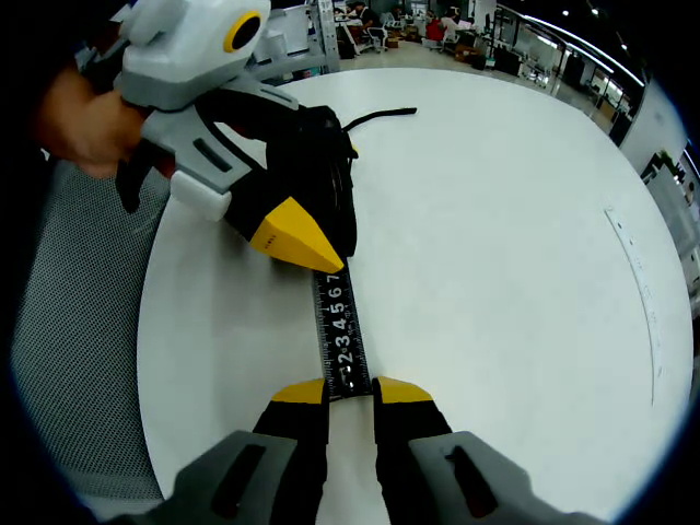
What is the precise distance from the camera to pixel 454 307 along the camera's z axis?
13.6cm

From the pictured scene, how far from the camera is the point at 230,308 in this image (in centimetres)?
14.9

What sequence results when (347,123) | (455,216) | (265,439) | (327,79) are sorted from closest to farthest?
1. (265,439)
2. (455,216)
3. (347,123)
4. (327,79)

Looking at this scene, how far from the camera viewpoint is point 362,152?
20.6cm

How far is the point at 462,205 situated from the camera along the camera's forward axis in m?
0.170

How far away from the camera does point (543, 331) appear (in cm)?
12.0

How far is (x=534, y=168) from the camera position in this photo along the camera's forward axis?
0.189m

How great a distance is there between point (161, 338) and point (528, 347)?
0.286m

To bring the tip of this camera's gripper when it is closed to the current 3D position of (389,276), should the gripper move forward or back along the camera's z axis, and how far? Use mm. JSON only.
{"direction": "forward", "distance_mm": 24}

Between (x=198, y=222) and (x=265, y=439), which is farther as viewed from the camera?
(x=198, y=222)

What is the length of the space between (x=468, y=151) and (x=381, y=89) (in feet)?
0.653

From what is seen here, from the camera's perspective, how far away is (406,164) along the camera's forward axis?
0.638 feet

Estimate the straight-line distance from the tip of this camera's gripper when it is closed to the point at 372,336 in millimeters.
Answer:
25

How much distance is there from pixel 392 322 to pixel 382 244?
0.180 ft

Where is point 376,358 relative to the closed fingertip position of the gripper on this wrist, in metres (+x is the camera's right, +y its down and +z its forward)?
(0.009, -0.011, 0.002)

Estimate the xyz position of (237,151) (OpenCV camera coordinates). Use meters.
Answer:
(-0.057, -0.059, 0.093)

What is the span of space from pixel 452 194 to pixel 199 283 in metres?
0.224

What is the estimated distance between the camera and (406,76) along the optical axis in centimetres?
31.8

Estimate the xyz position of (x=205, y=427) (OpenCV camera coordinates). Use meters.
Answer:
(-0.106, 0.112, 0.111)

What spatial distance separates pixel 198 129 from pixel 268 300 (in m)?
0.116

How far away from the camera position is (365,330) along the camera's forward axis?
0.446 ft

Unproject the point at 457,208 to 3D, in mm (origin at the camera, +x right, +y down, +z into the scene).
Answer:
(84, -50, 169)

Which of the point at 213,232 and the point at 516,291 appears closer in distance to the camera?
the point at 516,291

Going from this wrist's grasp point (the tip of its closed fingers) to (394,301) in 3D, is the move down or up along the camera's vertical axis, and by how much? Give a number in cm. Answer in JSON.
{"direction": "up", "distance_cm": 4.2}

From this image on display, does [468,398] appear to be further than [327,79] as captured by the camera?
No

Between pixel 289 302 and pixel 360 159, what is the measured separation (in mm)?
146

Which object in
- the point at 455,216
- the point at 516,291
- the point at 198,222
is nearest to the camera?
the point at 516,291
